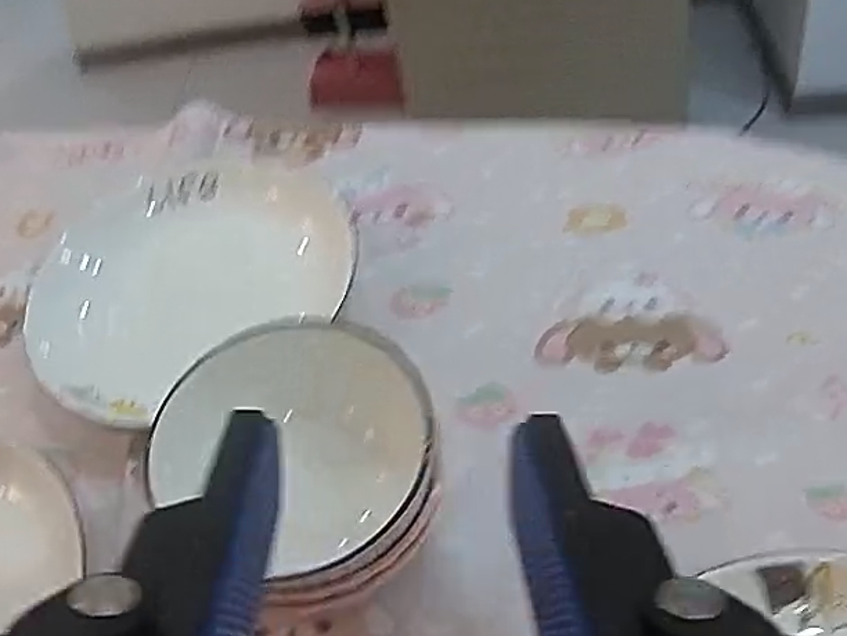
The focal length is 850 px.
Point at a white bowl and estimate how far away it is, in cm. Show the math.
Position in the image: (215, 251)
Edges: (34, 368), (332, 191)
Apparent size = √((332 − 34)² + (368 − 191)²) = 347 px
Actual size ≈ 20.5 cm
Distance from the camera = focal length × actual size / apparent size = 850 × 20.5 / 347 = 50.2 cm
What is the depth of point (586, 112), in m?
1.529
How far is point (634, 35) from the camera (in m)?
1.389
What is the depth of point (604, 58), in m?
1.430
